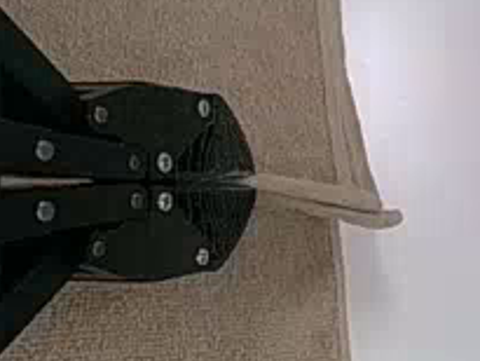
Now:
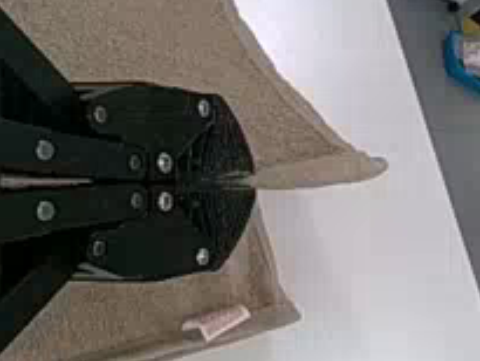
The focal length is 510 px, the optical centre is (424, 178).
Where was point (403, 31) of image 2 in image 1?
out of view
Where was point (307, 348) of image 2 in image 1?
out of view
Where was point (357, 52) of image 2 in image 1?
out of view
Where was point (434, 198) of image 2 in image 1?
out of view
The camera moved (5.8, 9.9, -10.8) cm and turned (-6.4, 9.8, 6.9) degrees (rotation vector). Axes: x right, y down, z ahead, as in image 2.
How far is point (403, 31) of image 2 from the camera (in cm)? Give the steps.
Same point in image 1: out of view, so can't triangulate
Estimated depth ≈ 205.5 cm
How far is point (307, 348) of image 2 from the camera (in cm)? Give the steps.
Same point in image 1: out of view, so can't triangulate
Estimated depth ≈ 33.7 cm
